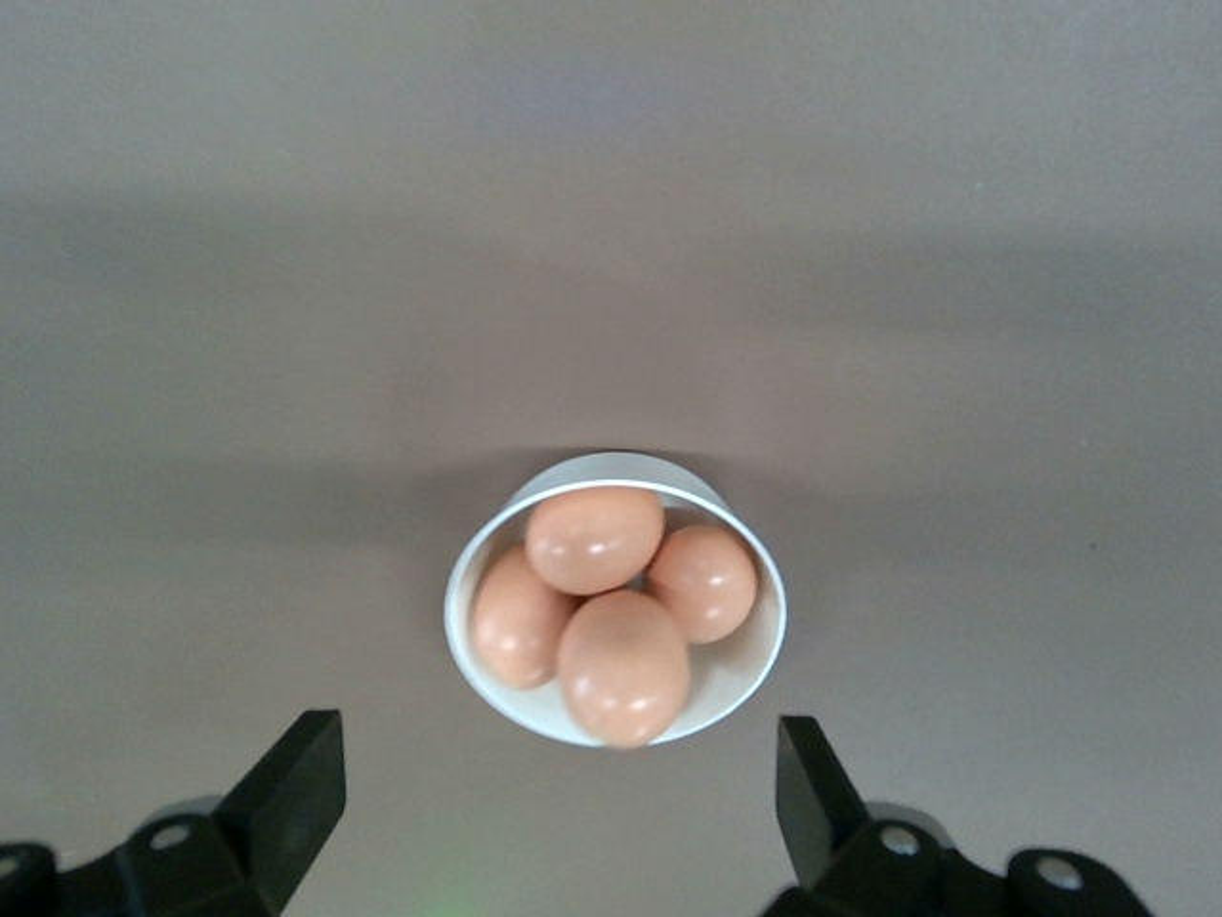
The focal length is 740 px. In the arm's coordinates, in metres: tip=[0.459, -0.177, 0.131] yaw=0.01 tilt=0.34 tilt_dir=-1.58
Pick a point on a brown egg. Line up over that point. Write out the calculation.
Brown egg: at (625, 673)
Going straight down, the gripper lands at: (580, 527)
Error right in the image ~ 0.014 m
Error up in the image ~ -0.040 m
Image right, in the arm's axes = (cos(yaw), sin(yaw)) = (cos(0.01), sin(0.01)) = (1.000, 0.010)
Image up, in the arm's axes = (-sin(yaw), cos(yaw)) = (-0.010, 1.000)
Move = error right * image right + error up * image up = 0.014 * (1.000, 0.010) + (-0.040) * (-0.010, 1.000) = (0.014, -0.040) m
Goal = tip + move = (0.459, -0.177) + (0.014, -0.040) = (0.473, -0.217) m
Distance to move = sqrt(0.014**2 + (-0.040)**2) = 0.042 m
Lined up already (within 0.02 m)? 0.042 >= 0.02, so no
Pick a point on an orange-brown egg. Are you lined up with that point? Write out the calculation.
Orange-brown egg: at (701, 572)
Going straight down, the gripper lands at: (580, 527)
Error right in the image ~ 0.041 m
Error up in the image ~ -0.022 m
Image right, in the arm's axes = (cos(yaw), sin(yaw)) = (cos(0.01), sin(0.01)) = (1.000, 0.010)
Image up, in the arm's axes = (-sin(yaw), cos(yaw)) = (-0.010, 1.000)
Move = error right * image right + error up * image up = 0.041 * (1.000, 0.010) + (-0.022) * (-0.010, 1.000) = (0.041, -0.022) m
Goal = tip + move = (0.459, -0.177) + (0.041, -0.022) = (0.500, -0.199) m
Distance to move = sqrt(0.041**2 + (-0.022)**2) = 0.047 m
Lined up (within 0.02 m)? 0.047 >= 0.02, so no
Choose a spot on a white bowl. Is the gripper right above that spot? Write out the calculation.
White bowl: at (732, 667)
Going straight down, the gripper lands at: (580, 527)
Error right in the image ~ 0.054 m
Error up in the image ~ -0.068 m
Image right, in the arm's axes = (cos(yaw), sin(yaw)) = (cos(0.01), sin(0.01)) = (1.000, 0.010)
Image up, in the arm's axes = (-sin(yaw), cos(yaw)) = (-0.010, 1.000)
Move = error right * image right + error up * image up = 0.054 * (1.000, 0.010) + (-0.068) * (-0.010, 1.000) = (0.055, -0.067) m
Goal = tip + move = (0.459, -0.177) + (0.055, -0.067) = (0.514, -0.244) m
Distance to move = sqrt(0.055**2 + (-0.067)**2) = 0.087 m
Lined up (within 0.02 m)? 0.087 >= 0.02, so no
